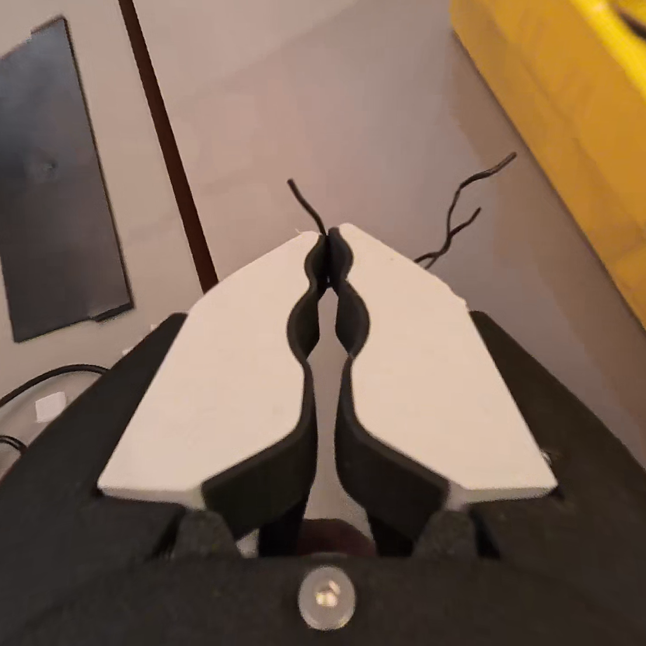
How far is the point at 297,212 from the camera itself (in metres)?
0.22

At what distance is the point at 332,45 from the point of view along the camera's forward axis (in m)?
0.22

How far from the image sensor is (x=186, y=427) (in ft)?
0.24

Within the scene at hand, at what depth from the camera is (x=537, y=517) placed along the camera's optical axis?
0.06 metres

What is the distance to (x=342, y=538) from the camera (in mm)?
204

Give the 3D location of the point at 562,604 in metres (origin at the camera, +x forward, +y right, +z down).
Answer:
(0.052, 0.025, 0.028)

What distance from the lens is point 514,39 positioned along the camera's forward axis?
14.5 cm

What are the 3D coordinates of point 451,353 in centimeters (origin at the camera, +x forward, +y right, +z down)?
(8.5, 2.3, 0.5)

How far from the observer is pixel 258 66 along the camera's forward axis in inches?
9.14

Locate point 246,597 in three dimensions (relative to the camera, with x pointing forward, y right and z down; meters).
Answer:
(0.053, -0.008, 0.028)

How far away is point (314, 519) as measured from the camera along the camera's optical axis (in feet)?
0.69

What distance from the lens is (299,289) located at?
3.97 inches
